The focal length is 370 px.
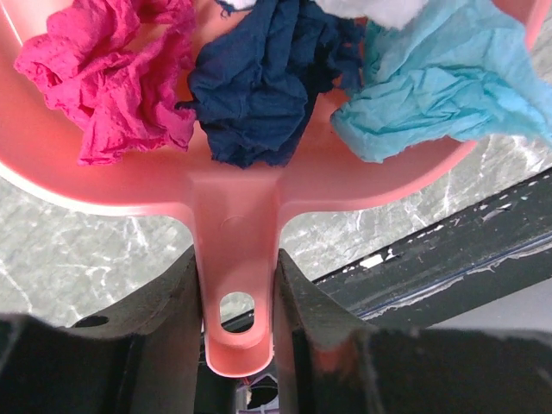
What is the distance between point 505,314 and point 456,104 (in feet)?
1.230

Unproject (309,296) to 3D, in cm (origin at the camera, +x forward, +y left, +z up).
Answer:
(9.4, -0.8, -2.2)

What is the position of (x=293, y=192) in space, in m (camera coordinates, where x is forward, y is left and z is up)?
(0.113, -0.005, 0.004)

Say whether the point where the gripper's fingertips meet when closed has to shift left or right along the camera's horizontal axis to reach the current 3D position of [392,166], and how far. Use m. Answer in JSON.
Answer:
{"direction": "right", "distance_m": 0.049}

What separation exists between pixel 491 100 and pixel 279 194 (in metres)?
0.059

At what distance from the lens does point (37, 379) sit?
1.47 inches

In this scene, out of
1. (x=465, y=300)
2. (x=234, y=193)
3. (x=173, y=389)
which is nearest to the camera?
(x=173, y=389)

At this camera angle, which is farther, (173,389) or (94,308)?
(94,308)

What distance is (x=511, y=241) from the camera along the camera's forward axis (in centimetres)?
33.4

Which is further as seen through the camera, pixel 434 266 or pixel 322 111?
pixel 434 266

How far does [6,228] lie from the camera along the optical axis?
0.292 m

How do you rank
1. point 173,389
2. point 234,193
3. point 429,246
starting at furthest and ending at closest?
point 429,246 → point 234,193 → point 173,389

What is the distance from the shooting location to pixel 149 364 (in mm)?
65

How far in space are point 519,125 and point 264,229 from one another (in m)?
0.072

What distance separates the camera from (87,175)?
105 millimetres

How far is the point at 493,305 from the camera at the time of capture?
375 mm

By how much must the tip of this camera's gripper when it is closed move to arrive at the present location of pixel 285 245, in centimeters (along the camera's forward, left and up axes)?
(17.3, -2.2, -1.5)

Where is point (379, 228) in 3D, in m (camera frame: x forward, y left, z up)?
(0.318, -0.086, -0.019)

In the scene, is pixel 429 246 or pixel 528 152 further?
pixel 429 246

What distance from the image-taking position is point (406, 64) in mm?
87

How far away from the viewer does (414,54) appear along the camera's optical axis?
8.6 cm

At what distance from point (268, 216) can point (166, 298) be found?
0.042 meters

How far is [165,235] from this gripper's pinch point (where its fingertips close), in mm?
176

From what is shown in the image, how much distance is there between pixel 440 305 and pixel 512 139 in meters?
0.172

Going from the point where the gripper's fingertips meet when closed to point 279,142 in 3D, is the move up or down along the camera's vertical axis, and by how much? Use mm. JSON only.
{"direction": "up", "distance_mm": 36}

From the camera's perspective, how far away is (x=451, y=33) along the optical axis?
83 millimetres
